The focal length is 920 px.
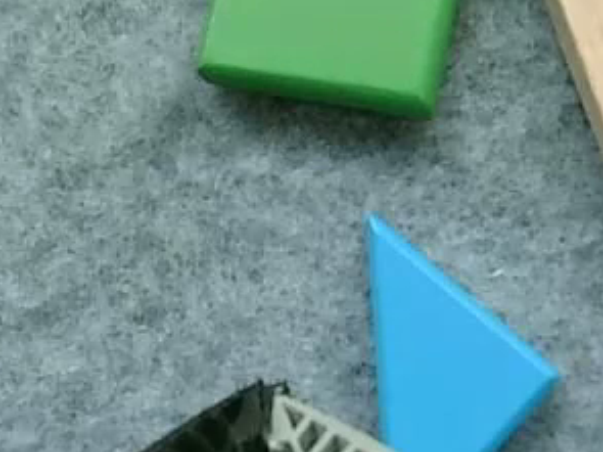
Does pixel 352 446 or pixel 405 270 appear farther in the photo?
pixel 405 270

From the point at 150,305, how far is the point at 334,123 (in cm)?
4.0

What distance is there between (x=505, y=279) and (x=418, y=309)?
0.016 meters

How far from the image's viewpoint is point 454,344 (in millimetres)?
125

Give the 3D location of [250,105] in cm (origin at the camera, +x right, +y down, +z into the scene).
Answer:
(-0.8, -1.9, 14.5)

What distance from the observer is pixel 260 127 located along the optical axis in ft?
0.472

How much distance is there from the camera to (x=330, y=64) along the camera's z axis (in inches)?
5.23

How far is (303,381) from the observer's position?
0.451 feet

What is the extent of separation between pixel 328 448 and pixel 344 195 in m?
0.046

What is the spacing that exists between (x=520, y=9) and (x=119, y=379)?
83 mm

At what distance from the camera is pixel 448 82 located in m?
0.140

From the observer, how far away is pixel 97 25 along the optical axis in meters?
0.151

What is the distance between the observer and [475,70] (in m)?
0.139

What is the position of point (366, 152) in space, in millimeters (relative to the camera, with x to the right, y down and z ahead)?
(10, -11, 140)

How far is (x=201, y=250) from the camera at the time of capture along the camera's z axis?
5.63 inches

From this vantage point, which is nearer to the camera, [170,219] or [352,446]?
[352,446]

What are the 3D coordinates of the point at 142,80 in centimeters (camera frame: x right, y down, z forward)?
(-2.5, -2.3, 14.8)

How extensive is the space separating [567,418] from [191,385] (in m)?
0.056

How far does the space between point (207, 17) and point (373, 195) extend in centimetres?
3.6

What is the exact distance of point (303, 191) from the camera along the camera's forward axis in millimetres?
141
